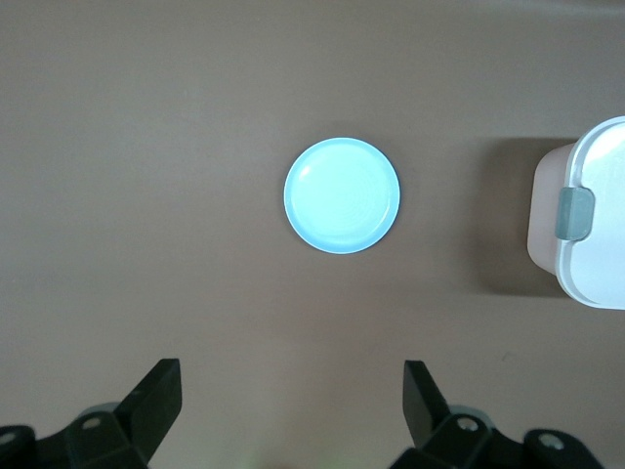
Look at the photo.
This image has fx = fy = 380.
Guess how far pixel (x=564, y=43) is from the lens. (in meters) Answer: 0.577
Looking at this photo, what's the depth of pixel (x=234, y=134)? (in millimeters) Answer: 623
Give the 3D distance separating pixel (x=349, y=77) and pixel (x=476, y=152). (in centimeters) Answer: 23.7
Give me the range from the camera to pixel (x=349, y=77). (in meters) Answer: 0.601
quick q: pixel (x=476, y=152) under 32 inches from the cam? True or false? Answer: True
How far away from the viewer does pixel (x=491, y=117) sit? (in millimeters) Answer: 597
